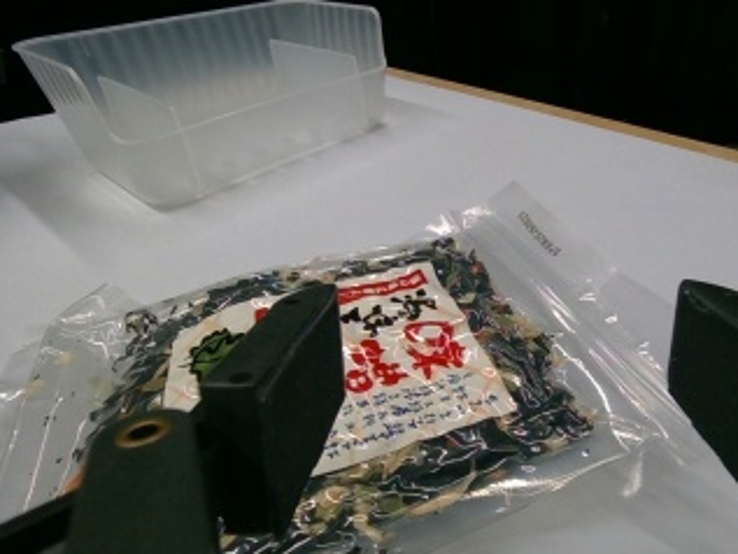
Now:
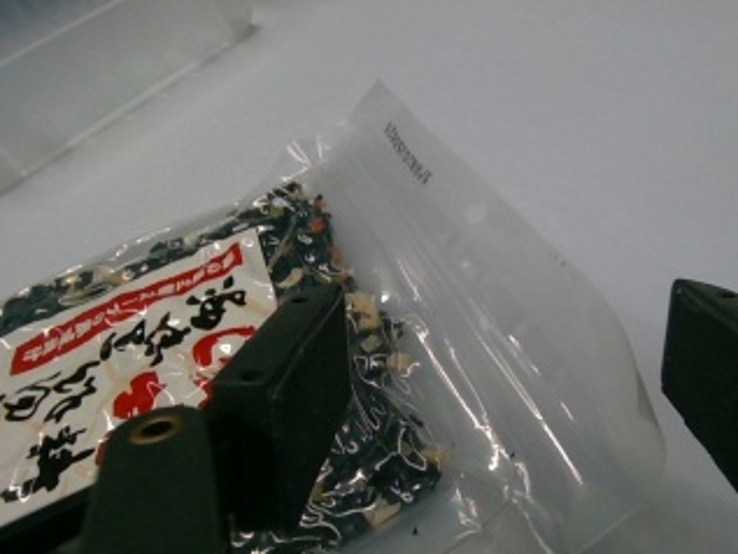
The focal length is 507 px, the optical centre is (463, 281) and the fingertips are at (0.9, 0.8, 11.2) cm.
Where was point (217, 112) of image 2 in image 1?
[360, 180]
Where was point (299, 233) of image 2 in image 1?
[465, 271]
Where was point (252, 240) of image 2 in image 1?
[429, 270]
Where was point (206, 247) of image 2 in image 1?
[392, 269]
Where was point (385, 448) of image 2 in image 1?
[555, 406]
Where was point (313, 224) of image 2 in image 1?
[473, 267]
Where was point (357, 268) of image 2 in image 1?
[510, 300]
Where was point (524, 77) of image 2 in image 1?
[622, 198]
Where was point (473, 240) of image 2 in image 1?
[601, 295]
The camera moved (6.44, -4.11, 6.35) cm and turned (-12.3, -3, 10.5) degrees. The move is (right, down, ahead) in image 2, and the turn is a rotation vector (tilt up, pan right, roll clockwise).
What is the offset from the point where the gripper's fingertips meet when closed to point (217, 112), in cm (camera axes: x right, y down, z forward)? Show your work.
Match in image 1: (360, 180)
Lens distortion: small
Without the rotation = (360, 180) rotated by (12.3, 3, -10.5) degrees = (354, 82)
Shift in x = 354 - 217 = 137 px
Pixels from centre = 354 - 463 = -109 px
Depth = (focal length · move right - pixels from centre · move ahead) / shift = (507 · 6.44 - (-109) · 6.35) / 137 = (3265.08 - (-692.15)) / 137 = 3957.23 / 137 = 28.9 cm
Right of the camera = (x - centre x) · depth / focal length = (217 - 463) · 28.9 / 507 = -14.0 cm
Down from the camera = (y - centre y) · depth / focal length = (112 - 281) · 28.9 / 507 = -9.6 cm
From the fingertips = (right, down, depth) - fingertips = (-14.0, -9.6, 28.9) - (0.9, 0.8, 11.2) = (-14.9, -10.4, 17.7) cm
Between the fingers? no
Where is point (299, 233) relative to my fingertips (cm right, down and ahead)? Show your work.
Match in image 1: (465, 271)
Lens distortion: small
Without the rotation = (465, 271) rotated by (12.3, 3, -10.5) degrees = (480, 158)
Shift in x = 480 - 299 = 181 px
Pixels from centre = 480 - 463 = 17 px
Depth = (focal length · move right - pixels from centre · move ahead) / shift = (507 · 6.44 - 17 · 6.35) / 181 = (3265.08 - 107.95) / 181 = 3157.13 / 181 = 17.4 cm
Right of the camera = (x - centre x) · depth / focal length = (299 - 463) · 17.4 / 507 = -5.6 cm
Down from the camera = (y - centre y) · depth / focal length = (233 - 281) · 17.4 / 507 = -1.6 cm
From the fingertips = (right, down, depth) - fingertips = (-5.6, -1.6, 17.4) - (0.9, 0.8, 11.2) = (-6.5, -2.4, 6.2) cm
Between the fingers? no
